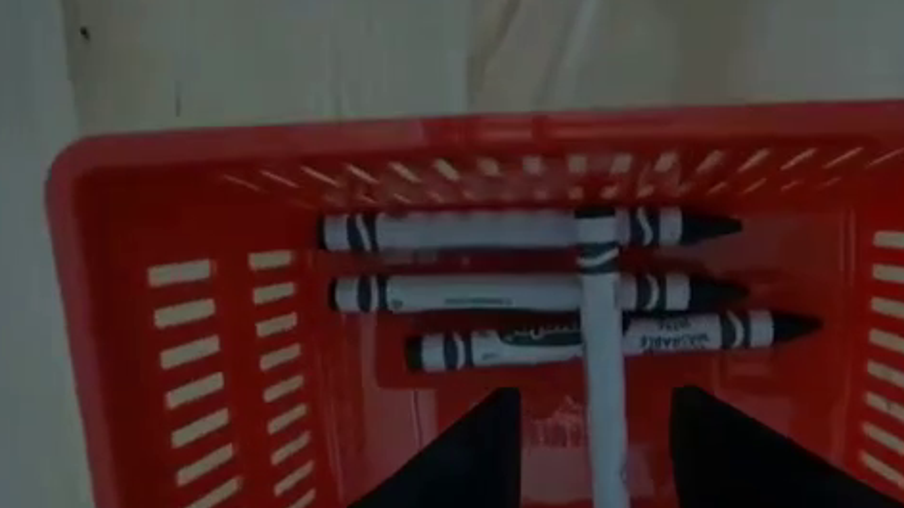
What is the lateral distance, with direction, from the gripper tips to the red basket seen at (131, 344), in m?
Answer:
left: 0.073 m
